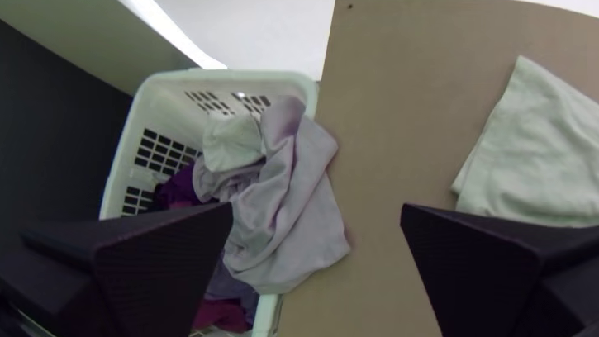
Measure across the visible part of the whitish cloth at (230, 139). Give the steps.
Real span ≈ 9.0 cm
Edges: (229, 118), (233, 168)
Apparent span = √((233 - 229)² + (168 - 118)²) = 50 px
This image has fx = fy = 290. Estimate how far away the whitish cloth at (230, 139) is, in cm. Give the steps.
Depth = focal length × real span / apparent span = 290 × 9.0 / 50 = 52.2 cm
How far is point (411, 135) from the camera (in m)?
0.292
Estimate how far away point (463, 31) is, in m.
0.304
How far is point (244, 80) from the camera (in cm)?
40.9
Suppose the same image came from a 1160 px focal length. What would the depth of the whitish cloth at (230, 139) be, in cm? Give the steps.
Depth = focal length × real span / apparent span = 1160 × 9.0 / 50 = 208.8 cm
